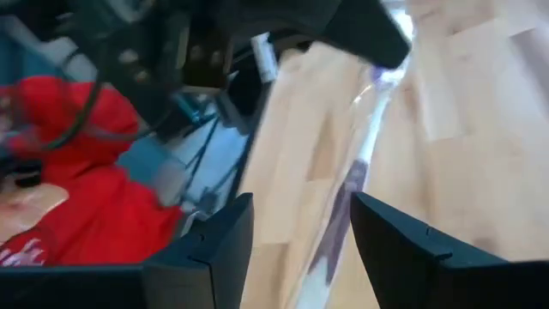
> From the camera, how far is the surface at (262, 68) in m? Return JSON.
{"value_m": 0.525}
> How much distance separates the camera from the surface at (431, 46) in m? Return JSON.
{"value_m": 0.330}
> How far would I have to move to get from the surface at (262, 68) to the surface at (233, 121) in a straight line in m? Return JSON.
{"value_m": 0.725}
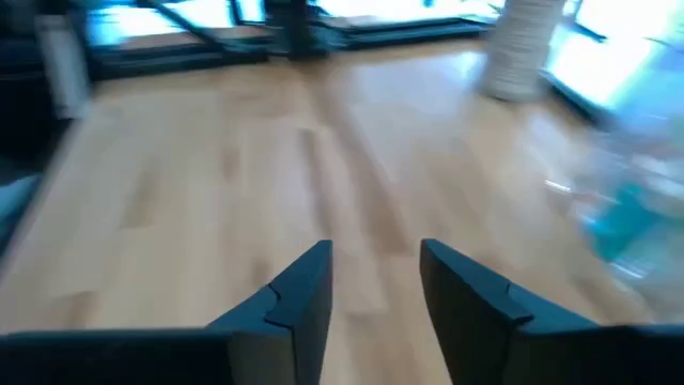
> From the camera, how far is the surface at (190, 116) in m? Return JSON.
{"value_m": 0.512}
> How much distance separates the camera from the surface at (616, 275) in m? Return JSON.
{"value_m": 0.327}
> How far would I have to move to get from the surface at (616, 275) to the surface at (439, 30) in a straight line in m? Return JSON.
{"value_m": 0.536}
